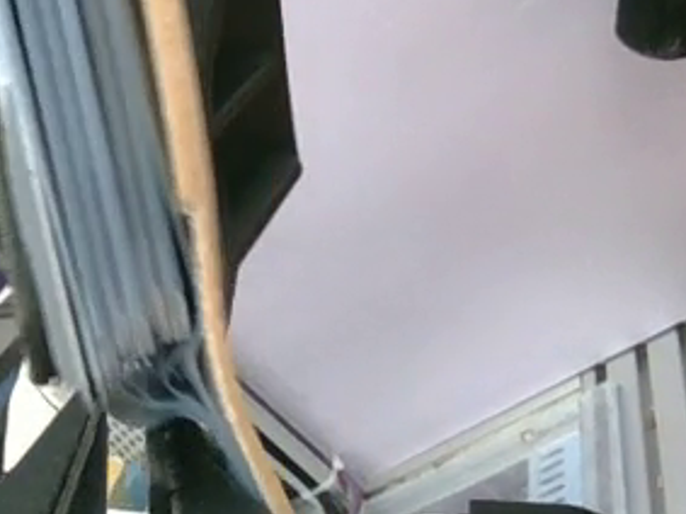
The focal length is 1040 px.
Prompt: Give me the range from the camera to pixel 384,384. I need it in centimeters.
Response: 77 cm

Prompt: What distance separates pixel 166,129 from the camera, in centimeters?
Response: 11 cm

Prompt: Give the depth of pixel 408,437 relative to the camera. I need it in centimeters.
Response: 80 cm

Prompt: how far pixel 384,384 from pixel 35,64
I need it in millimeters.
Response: 672 mm

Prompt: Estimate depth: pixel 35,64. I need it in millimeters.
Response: 108 mm

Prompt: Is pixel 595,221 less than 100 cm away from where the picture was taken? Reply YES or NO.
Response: YES

